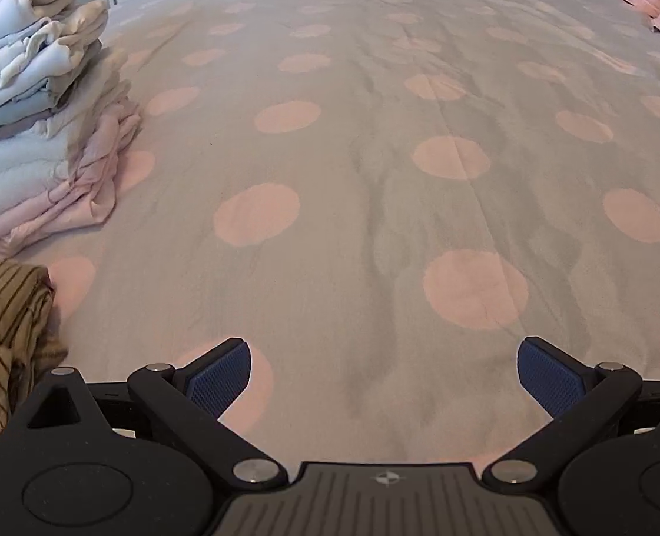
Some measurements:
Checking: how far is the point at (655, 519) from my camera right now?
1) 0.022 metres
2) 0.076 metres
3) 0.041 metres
3
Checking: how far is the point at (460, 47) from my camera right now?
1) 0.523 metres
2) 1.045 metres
1
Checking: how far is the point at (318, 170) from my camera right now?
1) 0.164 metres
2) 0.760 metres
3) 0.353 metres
3
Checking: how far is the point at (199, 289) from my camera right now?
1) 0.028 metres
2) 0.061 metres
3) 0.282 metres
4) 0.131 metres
3
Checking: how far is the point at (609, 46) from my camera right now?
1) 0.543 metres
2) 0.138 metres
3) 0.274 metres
1
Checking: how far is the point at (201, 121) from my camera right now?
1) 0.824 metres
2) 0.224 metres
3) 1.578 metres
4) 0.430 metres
4
